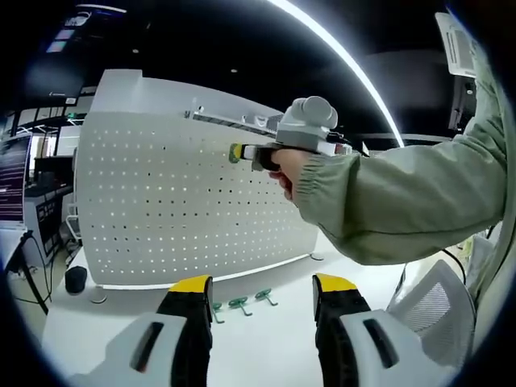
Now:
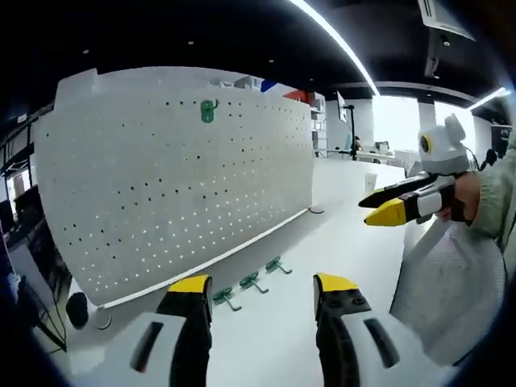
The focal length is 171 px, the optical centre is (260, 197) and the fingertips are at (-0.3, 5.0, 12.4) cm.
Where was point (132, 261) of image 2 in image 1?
[142, 259]
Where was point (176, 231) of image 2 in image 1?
[186, 247]
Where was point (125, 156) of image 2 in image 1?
[158, 174]
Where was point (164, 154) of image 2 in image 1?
[192, 182]
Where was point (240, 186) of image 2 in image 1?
[250, 223]
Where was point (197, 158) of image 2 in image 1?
[218, 191]
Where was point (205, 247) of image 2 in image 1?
[207, 266]
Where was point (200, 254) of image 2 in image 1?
[202, 271]
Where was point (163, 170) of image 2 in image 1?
[187, 194]
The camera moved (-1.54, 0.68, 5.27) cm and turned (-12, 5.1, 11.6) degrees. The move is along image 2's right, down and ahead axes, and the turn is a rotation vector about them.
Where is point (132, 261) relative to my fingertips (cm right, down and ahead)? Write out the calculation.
Match in image 1: (142, 259)
Lens distortion: too large to triangulate
Estimated depth ≈ 22.5 cm
Right of the camera ≈ -22.9 cm
Down from the camera ≈ 11.5 cm
From the fingertips = (right, down, depth) - fingertips = (-22.9, 11.5, 22.5) - (-0.3, 5.0, 12.4) = (-22.6, 6.5, 10.1) cm
Between the fingers? no
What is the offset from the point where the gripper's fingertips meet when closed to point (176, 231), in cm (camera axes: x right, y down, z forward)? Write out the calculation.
Match in image 1: (186, 247)
Lens distortion: small
Without the rotation = (186, 247) rotated by (12, -5.1, -11.6) degrees = (179, 226)
Shift in y = 226 - 231 = -5 px, too small to triangulate
Estimated depth ≈ 28.3 cm
Right of the camera ≈ -15.6 cm
Down from the camera ≈ 6.4 cm
From the fingertips = (right, down, depth) - fingertips = (-15.6, 6.4, 28.3) - (-0.3, 5.0, 12.4) = (-15.3, 1.4, 15.9) cm
Between the fingers? no
